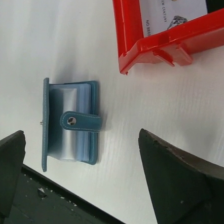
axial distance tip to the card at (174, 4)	0.102 m
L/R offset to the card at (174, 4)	0.081 m right
